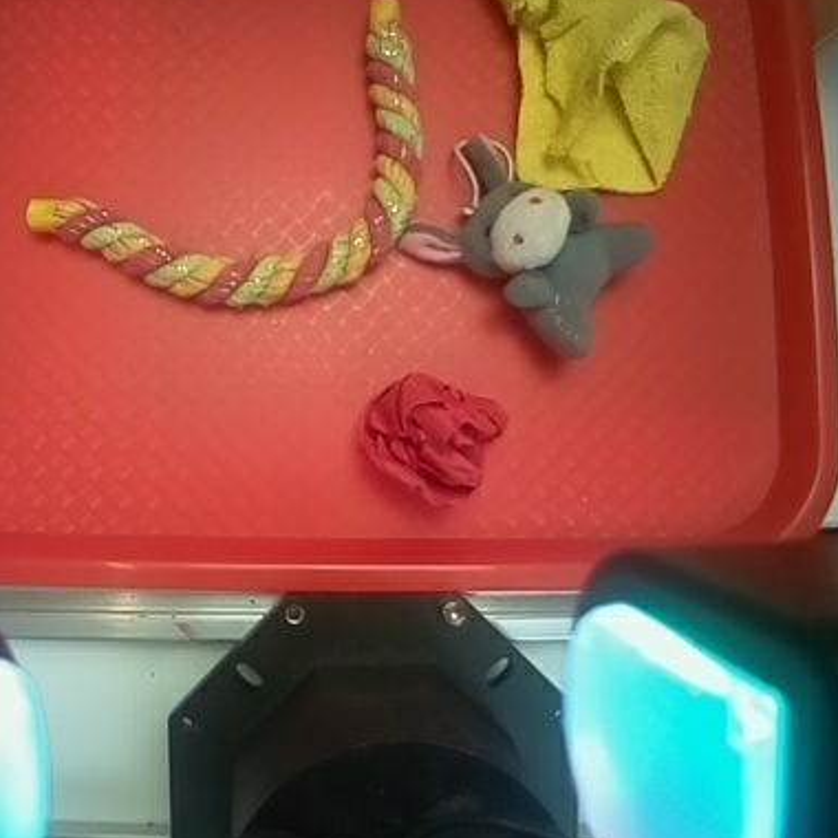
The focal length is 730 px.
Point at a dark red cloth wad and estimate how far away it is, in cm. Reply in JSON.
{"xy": [433, 433], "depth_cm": 24.7}
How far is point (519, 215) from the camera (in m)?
0.253
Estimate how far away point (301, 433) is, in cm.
28.7
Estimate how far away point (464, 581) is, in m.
0.276
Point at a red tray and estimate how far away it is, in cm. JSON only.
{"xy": [84, 462], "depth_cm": 28.6}
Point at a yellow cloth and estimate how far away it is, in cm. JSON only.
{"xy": [598, 67], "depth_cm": 25.7}
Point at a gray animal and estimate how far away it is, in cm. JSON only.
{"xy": [548, 250], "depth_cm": 25.5}
